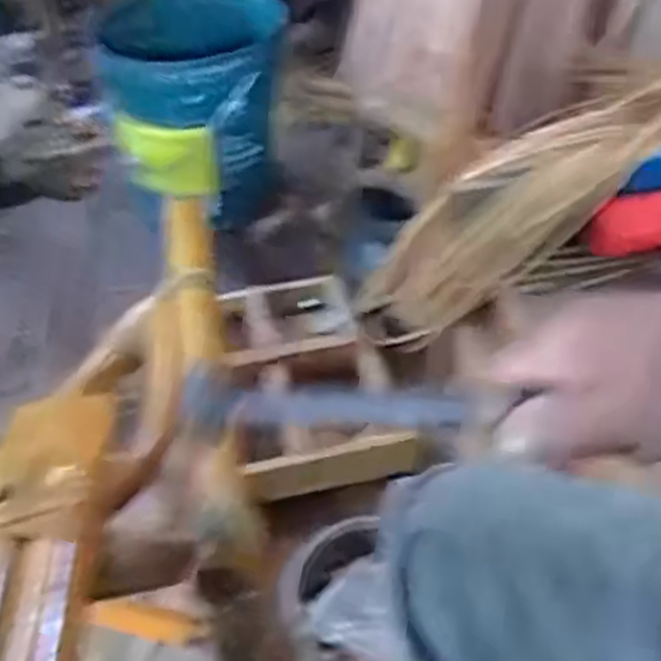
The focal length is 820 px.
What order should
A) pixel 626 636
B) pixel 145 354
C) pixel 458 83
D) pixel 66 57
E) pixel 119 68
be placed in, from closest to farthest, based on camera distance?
1. pixel 626 636
2. pixel 145 354
3. pixel 119 68
4. pixel 458 83
5. pixel 66 57

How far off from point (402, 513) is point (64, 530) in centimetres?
22.8

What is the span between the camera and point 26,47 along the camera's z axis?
7.674ft

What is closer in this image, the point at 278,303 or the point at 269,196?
the point at 278,303

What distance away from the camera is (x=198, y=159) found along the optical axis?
50.61 inches

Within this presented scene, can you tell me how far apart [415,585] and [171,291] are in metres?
0.24

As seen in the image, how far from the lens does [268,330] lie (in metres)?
1.17

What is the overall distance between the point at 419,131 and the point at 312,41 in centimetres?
42.3

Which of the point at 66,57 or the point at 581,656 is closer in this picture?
the point at 581,656

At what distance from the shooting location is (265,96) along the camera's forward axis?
4.047 ft

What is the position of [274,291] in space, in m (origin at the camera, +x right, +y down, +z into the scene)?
(-0.083, -0.058, 1.193)

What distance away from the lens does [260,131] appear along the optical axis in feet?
4.17

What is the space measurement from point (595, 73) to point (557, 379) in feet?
3.29

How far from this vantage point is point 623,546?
1.407 ft

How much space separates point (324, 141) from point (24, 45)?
1066 millimetres

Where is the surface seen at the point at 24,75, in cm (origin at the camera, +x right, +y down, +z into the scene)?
(-83.8, -69.9, 220.1)

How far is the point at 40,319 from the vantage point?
124.6 cm

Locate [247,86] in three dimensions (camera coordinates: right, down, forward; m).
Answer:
(-0.124, -0.362, 1.206)

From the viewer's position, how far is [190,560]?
36.3cm

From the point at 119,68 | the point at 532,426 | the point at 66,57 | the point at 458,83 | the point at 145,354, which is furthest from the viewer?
the point at 66,57

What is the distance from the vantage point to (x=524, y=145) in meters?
0.76

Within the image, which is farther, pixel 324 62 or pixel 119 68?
pixel 324 62

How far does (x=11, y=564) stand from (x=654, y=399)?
26.4 cm
